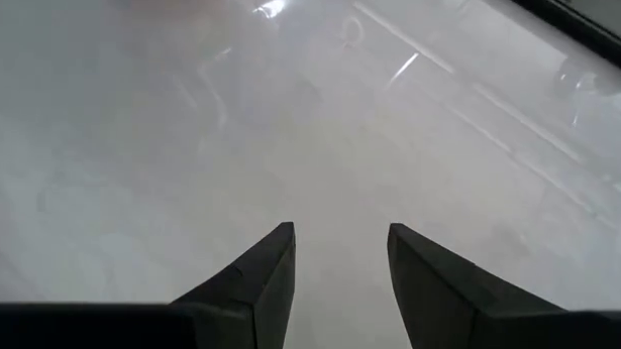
Input: How far does the camera sit from pixel (558,302)?
A) 10cm
B) 20cm
Output: B) 20cm
Input: Compute the depth of pixel (276,275) in camera coordinates.
A) 4cm
B) 7cm
Output: B) 7cm
Input: pixel (549,42) or pixel (43,100) nearer to camera
A) pixel (43,100)
B) pixel (549,42)
Output: A) pixel (43,100)
Input: how far away is pixel (378,149) from the camera in this shot
A) 120cm
B) 40cm
C) 23cm
D) 69cm
Output: C) 23cm
Input: Say the depth of pixel (398,258).
A) 5cm
B) 9cm
Output: B) 9cm
